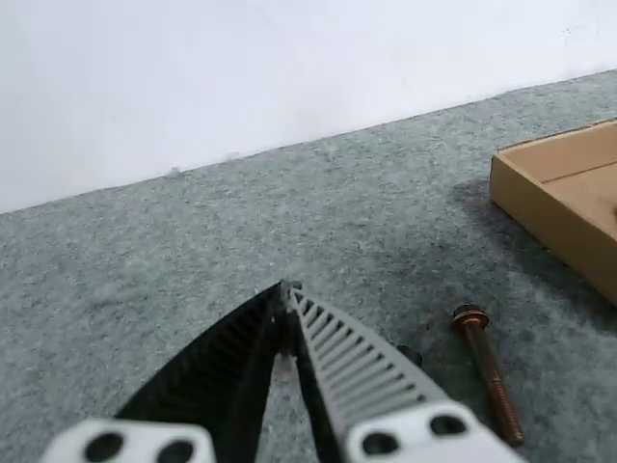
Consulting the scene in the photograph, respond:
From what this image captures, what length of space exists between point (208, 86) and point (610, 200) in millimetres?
360

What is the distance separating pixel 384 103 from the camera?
1.582ft

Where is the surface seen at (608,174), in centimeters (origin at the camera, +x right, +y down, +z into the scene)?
(24.5, -4.8, 35.5)

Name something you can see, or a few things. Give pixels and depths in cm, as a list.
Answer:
- white wall (289, 68): 43.5 cm

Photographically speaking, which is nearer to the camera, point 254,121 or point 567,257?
point 567,257

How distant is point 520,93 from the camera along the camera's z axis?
0.506 meters

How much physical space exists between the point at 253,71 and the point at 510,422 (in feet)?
1.196

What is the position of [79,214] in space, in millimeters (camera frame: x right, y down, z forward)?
(-220, -17, 420)

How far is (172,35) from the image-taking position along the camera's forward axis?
392mm

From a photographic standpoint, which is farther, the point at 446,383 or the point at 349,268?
the point at 349,268

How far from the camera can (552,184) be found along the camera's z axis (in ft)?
1.154

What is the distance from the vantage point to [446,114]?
1.600ft

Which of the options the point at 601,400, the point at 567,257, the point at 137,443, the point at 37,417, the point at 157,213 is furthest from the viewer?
the point at 157,213

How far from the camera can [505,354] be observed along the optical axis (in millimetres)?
238

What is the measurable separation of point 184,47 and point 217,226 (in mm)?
170

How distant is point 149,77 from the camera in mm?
408

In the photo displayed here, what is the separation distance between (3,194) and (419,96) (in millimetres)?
448

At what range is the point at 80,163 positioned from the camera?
0.436 meters
